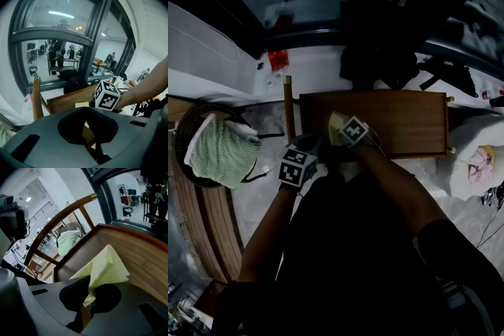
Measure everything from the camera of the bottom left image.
Give the 3D distance separating the yellow cloth near (106, 266) and the point at (89, 284). -> In the real scene, the yellow cloth near (106, 266) and the point at (89, 284) are separated by 55 millimetres, point to point.
Give the 3D distance separating the point at (93, 206) and the point at (122, 235). -> In the real scene, the point at (93, 206) and the point at (122, 235) are separated by 551 millimetres, point to point.
Give the 3D distance separating the point at (95, 260) and the point at (110, 259). -> In the real scene, the point at (95, 260) and the point at (110, 259) are separated by 35 millimetres, point to point.
